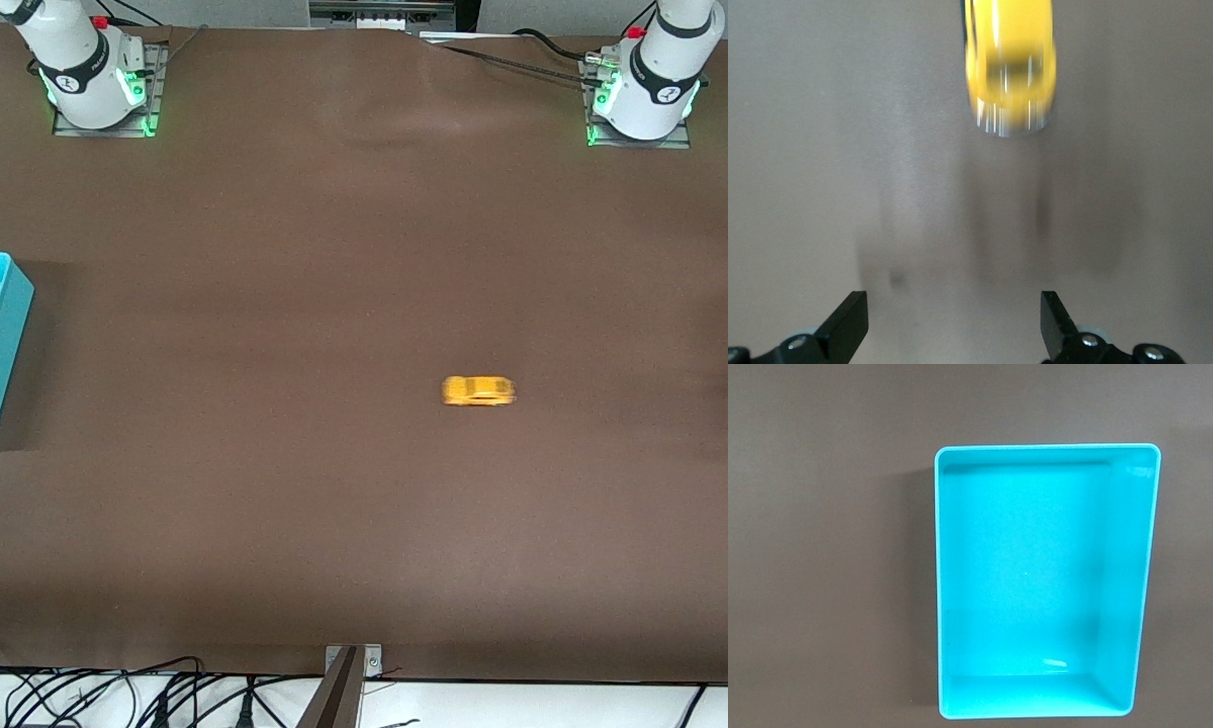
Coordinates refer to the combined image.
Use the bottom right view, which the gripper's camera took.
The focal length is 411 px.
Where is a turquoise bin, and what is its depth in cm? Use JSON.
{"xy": [951, 579], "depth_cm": 56.3}
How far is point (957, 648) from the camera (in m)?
0.59
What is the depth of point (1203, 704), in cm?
60.7
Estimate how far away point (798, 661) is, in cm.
59.4
